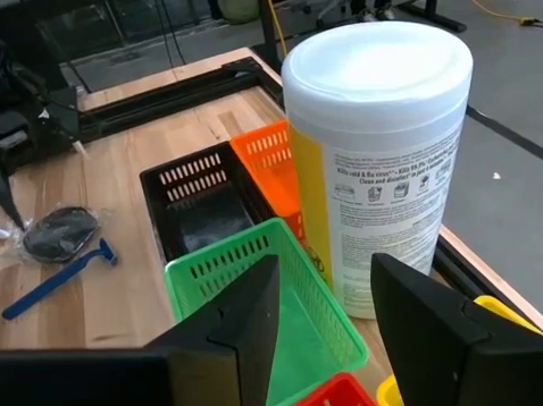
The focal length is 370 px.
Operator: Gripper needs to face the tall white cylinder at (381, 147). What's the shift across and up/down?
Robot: Move the gripper 3.3 centimetres to the right and 1.6 centimetres up.
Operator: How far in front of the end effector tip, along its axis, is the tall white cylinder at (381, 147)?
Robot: Approx. 9.3 centimetres.
